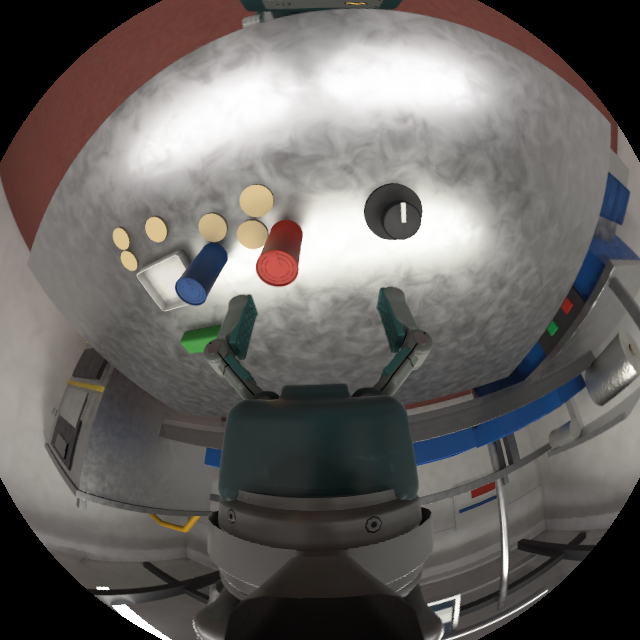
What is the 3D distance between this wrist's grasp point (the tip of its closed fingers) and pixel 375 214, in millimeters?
293

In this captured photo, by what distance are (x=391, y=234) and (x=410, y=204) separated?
0.060m

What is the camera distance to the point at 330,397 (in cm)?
6.3

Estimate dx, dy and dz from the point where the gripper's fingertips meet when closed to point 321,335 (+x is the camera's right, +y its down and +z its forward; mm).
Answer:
(6, 54, 465)

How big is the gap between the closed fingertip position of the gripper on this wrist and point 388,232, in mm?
260

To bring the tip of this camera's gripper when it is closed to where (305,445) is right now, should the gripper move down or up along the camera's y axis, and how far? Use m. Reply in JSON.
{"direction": "down", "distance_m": 0.044}

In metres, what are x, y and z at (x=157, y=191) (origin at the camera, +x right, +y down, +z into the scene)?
(-0.310, -0.245, 0.274)

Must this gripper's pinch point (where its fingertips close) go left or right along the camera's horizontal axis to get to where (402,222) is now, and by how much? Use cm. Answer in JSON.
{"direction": "right", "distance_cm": 13.2}

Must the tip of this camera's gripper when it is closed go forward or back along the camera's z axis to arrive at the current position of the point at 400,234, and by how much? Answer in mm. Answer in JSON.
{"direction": "forward", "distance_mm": 197}

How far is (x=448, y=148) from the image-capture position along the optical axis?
9.27 inches

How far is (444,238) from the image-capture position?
368 millimetres

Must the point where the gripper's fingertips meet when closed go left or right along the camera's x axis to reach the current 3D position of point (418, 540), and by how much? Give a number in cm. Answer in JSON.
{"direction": "right", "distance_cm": 2.4}

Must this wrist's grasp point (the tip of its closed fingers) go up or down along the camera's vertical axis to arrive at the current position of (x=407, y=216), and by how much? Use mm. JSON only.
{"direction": "up", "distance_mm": 152}

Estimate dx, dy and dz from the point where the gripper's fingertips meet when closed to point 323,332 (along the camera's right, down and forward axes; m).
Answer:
(0.012, 0.045, 0.456)

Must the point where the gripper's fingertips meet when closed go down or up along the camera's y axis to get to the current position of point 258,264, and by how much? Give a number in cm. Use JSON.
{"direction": "up", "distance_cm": 6.6}

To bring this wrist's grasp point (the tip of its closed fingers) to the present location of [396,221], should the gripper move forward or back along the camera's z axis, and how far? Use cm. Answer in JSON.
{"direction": "forward", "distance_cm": 18.1}

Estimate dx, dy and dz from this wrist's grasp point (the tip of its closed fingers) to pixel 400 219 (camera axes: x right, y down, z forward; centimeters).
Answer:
(12.9, -14.7, 17.8)

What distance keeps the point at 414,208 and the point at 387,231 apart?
60 mm

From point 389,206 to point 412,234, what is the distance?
0.063 meters

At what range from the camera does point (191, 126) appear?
0.662 ft
